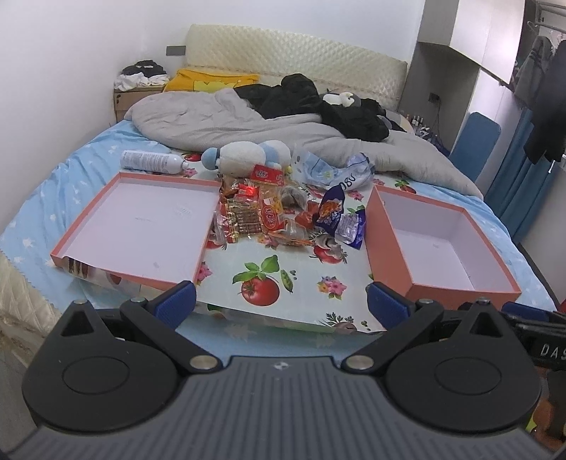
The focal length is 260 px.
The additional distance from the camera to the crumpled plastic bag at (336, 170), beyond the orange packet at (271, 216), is 9 in.
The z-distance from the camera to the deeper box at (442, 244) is 26 in.
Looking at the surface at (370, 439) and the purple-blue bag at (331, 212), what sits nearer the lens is the surface at (370, 439).
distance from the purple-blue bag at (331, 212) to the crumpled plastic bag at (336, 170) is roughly 10 in
